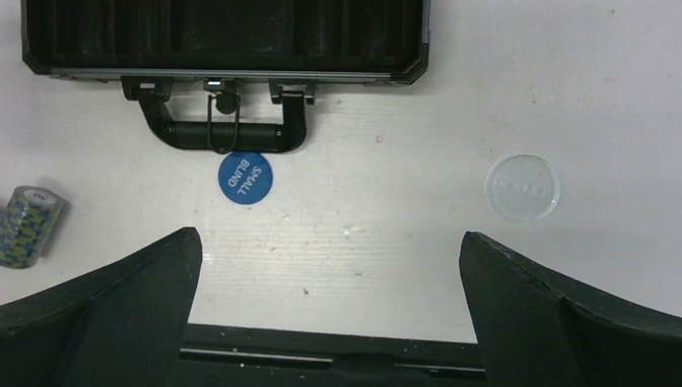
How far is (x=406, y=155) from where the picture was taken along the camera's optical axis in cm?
37.6

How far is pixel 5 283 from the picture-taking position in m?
0.430

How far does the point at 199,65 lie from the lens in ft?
1.108

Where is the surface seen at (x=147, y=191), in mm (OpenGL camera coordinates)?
(-178, 2, -403)

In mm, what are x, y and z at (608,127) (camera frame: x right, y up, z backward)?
(218, 54, -356)

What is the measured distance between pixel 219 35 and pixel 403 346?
31.4 cm

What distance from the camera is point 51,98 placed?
0.402 metres

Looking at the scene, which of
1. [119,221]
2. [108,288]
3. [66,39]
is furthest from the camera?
[119,221]

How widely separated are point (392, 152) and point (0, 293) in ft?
1.341

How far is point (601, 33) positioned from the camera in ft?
1.143

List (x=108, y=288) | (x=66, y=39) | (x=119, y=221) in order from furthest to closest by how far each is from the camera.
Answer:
(x=119, y=221) → (x=66, y=39) → (x=108, y=288)

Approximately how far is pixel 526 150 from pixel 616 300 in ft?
0.981

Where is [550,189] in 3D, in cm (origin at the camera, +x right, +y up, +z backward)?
(17.4, 0.4, -36.6)

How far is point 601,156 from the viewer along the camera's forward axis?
0.359 meters

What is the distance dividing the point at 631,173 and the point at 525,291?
0.328m

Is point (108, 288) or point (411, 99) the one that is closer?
point (108, 288)

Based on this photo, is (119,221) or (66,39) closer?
(66,39)

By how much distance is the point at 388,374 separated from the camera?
403 mm

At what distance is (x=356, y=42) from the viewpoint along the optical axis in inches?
13.56

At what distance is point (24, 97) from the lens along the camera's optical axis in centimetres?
40.5

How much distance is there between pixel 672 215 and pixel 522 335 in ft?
1.135

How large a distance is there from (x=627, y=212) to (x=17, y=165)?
0.549m
